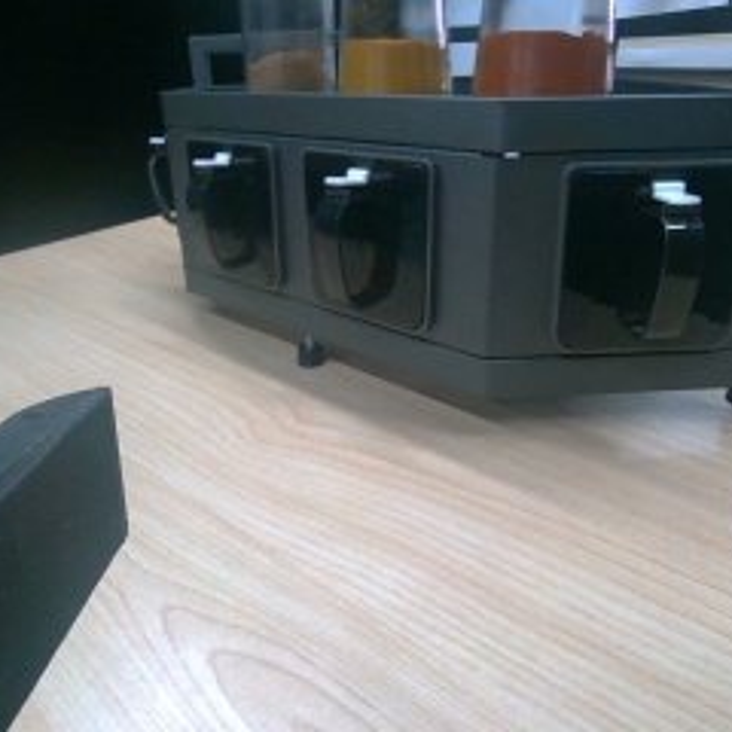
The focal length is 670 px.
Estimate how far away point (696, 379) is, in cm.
34.2
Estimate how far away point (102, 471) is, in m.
0.09
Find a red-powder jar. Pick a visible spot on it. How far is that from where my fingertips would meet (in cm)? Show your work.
Where the fingertips would meet: at (425, 405), depth ≈ 11.2 cm
Red-powder jar: at (547, 38), depth ≈ 33.3 cm
Ahead = object depth - fingertip depth = 33.3 - 11.2 = 22.1 cm
Right of the fingertips ≈ 7.9 cm
Down from the fingertips ≈ -17.2 cm
Total distance = √(ahead² + right² + down²) = √(22.1² + 7.9² + (-17.2)²) = 29.1 cm
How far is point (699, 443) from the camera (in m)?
0.34
